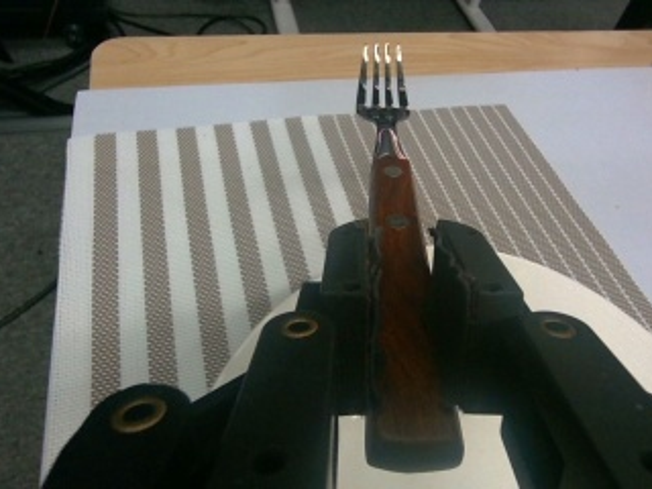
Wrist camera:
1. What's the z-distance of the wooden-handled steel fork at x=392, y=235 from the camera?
122 mm
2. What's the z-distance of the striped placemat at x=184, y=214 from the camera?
244 mm
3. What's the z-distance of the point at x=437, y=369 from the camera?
85 mm
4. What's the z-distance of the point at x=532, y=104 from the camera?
335 mm
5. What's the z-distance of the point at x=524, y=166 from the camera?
294 mm
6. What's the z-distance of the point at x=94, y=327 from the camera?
204 mm
